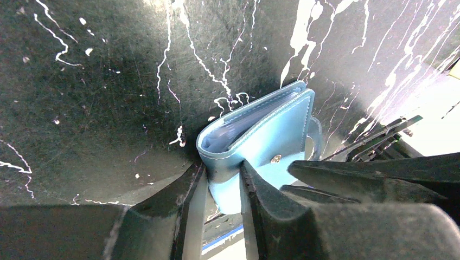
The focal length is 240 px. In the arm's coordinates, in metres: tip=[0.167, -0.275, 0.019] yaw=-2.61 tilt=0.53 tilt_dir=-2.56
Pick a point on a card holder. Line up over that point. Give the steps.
Card holder: at (257, 135)
Spot straight below the gripper: (222, 160)
Offset right in the image ≈ 0.014 m
Offset up in the image ≈ 0.031 m
Image right, in the arm's axes = (cos(yaw), sin(yaw)) = (cos(-2.61), sin(-2.61)) = (-0.862, -0.507)
Image up, in the arm's axes = (-sin(yaw), cos(yaw)) = (0.507, -0.862)
Move = offset right × image right + offset up × image up = 0.014 × (-0.862, -0.507) + 0.031 × (0.507, -0.862) = (0.004, -0.034) m
Goal = tip + move = (0.167, -0.275) + (0.004, -0.034) = (0.171, -0.309) m
Distance to move = √(0.004² + (-0.034)²) = 0.034 m
Lined up before moving (within 0.02 m)? 0.034 ≥ 0.02, so no
